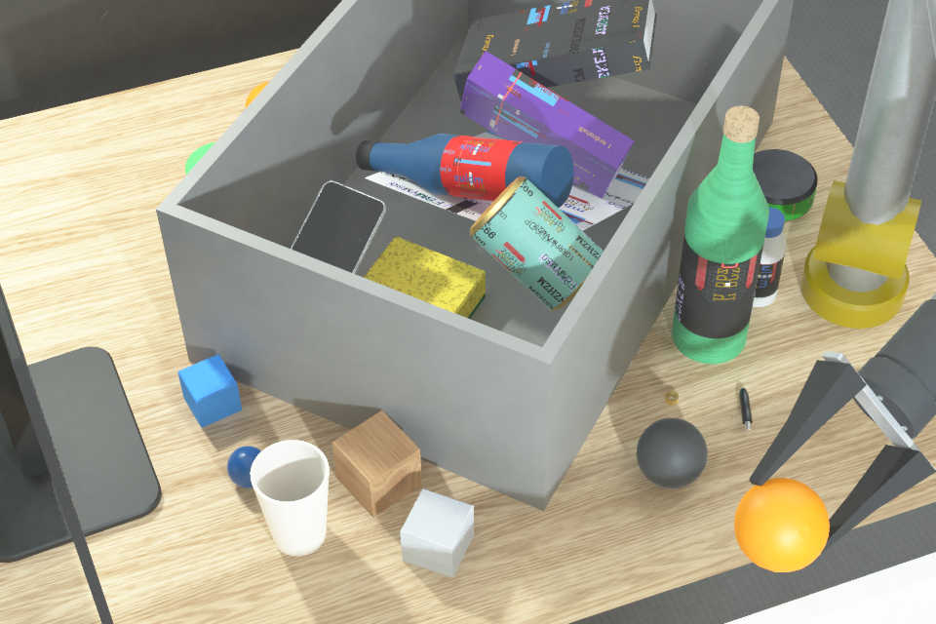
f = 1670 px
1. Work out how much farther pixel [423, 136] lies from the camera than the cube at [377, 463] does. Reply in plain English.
By about 0.36 m.
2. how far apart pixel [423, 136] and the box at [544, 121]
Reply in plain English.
My estimate is 0.27 m.
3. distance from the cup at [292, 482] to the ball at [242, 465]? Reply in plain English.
Around 0.06 m.
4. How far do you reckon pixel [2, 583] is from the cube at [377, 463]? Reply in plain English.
Approximately 0.36 m.
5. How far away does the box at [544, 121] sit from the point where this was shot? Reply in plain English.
Close to 1.66 m.
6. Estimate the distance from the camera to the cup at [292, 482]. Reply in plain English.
Close to 1.54 m.
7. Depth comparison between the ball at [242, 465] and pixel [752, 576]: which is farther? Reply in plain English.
Pixel [752, 576] is deeper.
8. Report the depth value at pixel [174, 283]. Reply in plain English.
I'd estimate 1.60 m.
